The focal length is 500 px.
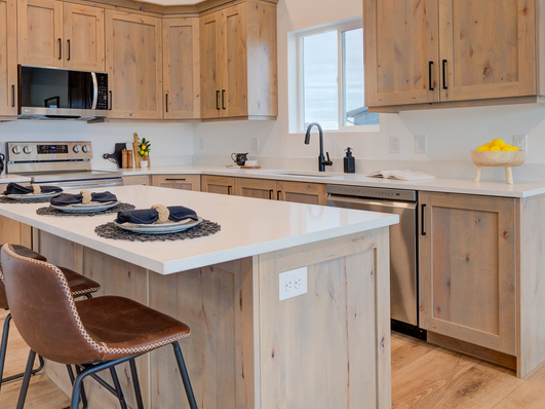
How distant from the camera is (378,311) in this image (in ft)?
5.96

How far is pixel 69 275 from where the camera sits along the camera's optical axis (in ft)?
6.35

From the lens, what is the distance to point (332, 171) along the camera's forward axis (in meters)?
4.12

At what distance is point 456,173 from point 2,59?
3397 mm

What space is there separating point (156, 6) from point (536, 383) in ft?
13.1

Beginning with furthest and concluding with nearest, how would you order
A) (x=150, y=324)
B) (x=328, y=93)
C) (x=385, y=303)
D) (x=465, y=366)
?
(x=328, y=93), (x=465, y=366), (x=385, y=303), (x=150, y=324)

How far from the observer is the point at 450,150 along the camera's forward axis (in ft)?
11.4

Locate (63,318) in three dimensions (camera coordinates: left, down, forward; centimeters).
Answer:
(49, 26, 114)

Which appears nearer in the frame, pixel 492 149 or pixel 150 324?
pixel 150 324

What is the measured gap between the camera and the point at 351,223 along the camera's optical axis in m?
1.61

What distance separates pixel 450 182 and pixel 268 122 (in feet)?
6.43

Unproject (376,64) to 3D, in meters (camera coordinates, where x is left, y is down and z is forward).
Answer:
(-0.67, -0.93, 3.35)

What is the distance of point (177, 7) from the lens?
181 inches

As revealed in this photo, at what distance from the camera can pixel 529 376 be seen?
2.75 m

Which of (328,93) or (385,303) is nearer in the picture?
(385,303)

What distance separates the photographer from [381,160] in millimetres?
3818

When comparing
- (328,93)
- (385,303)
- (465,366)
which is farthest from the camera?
(328,93)

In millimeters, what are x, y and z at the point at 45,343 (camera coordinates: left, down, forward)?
(553, 337, 1200)

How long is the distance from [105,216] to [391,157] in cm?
249

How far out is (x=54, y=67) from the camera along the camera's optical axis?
388cm

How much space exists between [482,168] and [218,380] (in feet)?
7.78

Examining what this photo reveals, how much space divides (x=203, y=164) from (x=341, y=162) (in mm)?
1695

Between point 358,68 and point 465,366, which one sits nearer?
point 465,366
